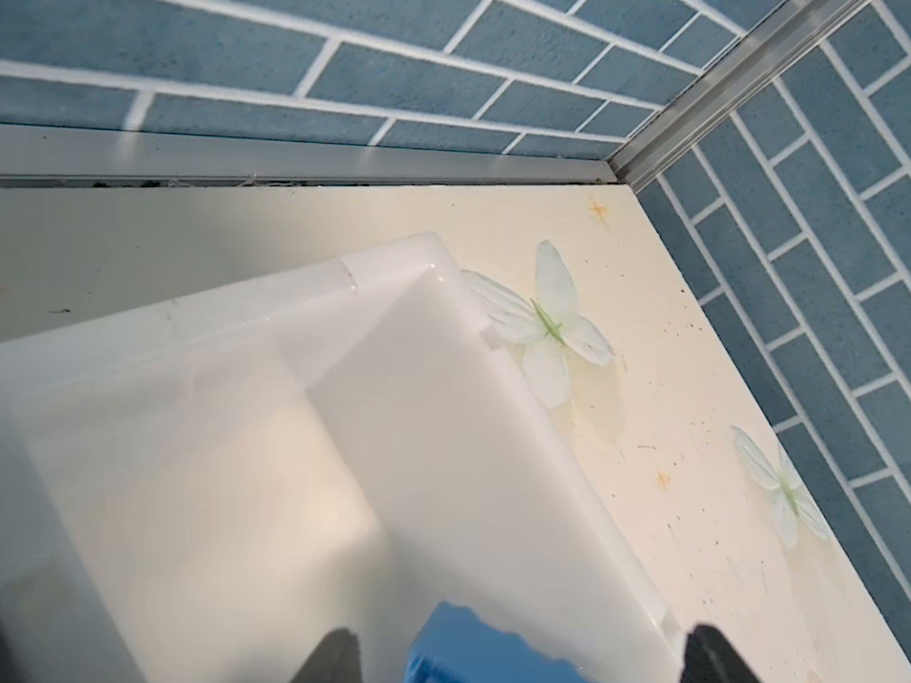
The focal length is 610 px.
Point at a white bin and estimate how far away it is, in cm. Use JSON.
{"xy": [246, 466], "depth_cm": 18.7}
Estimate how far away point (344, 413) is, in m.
0.202
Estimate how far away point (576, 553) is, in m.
0.165
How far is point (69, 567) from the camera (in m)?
0.085
